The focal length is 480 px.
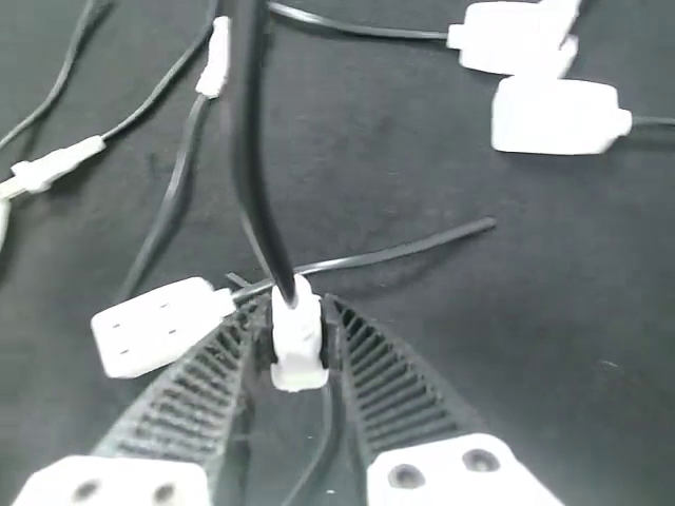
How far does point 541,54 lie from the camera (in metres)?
0.23

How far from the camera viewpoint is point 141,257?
227 millimetres

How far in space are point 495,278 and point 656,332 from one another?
0.225 ft

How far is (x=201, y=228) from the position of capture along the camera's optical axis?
231 mm

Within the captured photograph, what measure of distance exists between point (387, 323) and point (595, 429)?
93 mm

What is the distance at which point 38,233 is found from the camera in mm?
236

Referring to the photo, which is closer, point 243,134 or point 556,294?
point 243,134

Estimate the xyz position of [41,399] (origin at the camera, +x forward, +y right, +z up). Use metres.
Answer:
(0.214, -0.129, -0.068)

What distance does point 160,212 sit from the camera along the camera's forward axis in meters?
0.23

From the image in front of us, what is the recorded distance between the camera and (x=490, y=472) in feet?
0.24

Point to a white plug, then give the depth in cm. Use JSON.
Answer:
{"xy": [296, 339], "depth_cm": 11.9}

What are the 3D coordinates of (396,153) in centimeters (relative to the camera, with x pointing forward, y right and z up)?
(23.4, 3.2, 4.6)

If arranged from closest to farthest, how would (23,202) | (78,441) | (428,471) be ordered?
(428,471)
(78,441)
(23,202)

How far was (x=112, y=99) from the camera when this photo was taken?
0.833ft

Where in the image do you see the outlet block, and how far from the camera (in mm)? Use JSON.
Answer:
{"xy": [159, 326], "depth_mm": 199}

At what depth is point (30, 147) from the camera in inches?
9.83

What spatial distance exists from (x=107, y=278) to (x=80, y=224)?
32 mm

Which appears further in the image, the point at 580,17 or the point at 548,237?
the point at 580,17

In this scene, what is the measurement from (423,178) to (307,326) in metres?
0.13
